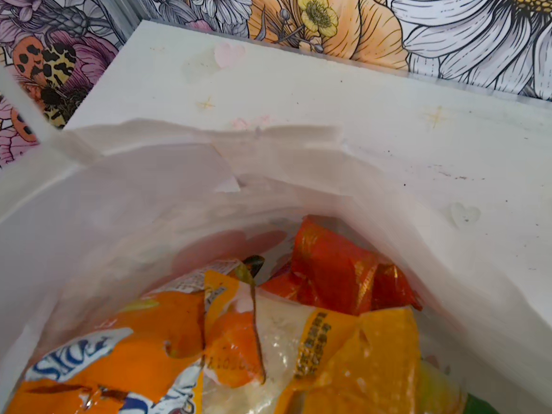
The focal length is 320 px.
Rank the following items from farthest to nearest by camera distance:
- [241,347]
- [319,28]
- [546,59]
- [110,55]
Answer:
[110,55], [319,28], [546,59], [241,347]

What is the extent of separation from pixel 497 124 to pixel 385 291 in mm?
364

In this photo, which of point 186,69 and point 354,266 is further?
point 186,69

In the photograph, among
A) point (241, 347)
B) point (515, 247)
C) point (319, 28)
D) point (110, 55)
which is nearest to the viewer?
point (241, 347)

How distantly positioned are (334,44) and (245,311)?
1.582ft

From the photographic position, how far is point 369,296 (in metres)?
0.128

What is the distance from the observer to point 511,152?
1.178ft

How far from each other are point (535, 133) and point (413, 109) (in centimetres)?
15.2

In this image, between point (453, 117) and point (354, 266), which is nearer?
point (354, 266)

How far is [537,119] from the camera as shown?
36.9 centimetres

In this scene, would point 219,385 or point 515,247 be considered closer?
point 219,385

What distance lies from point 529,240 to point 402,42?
0.298 m

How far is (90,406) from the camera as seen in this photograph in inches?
5.12

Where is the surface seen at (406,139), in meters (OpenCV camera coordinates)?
(0.171, -0.080, 0.404)

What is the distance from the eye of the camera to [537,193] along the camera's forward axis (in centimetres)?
32.8

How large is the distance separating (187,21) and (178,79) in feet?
0.468

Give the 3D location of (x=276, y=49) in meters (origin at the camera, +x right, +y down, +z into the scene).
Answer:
(0.007, -0.223, 0.535)

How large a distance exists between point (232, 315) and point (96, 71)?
65.1 cm

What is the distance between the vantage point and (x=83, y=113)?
57.2 cm

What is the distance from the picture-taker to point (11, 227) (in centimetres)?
9.8

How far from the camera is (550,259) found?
11.52 inches

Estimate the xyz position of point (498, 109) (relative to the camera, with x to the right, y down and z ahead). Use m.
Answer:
(0.289, -0.119, 0.391)

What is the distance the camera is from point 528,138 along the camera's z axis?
36.1 centimetres
